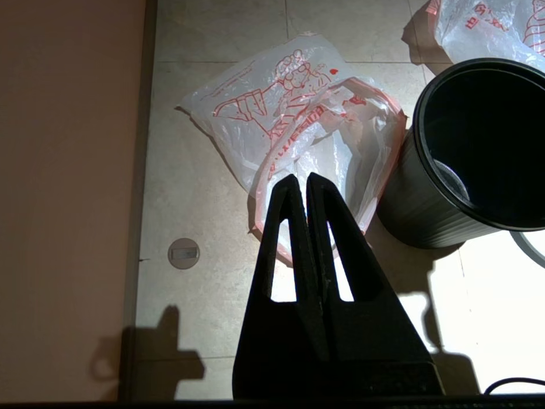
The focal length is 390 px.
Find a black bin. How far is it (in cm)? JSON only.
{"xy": [498, 170], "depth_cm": 70.4}
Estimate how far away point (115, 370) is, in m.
0.61
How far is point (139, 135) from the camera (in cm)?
78.4
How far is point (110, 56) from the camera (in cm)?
62.5
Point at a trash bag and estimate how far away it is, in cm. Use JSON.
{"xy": [296, 119], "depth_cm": 76.7}
